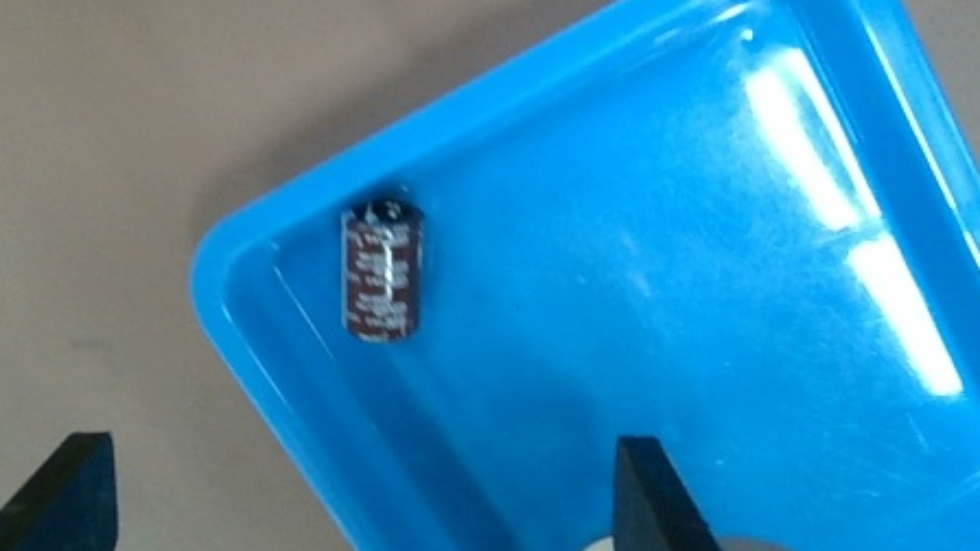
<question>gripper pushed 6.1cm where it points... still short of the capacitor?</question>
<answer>yes</answer>
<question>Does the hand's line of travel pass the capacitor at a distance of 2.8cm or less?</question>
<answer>yes</answer>
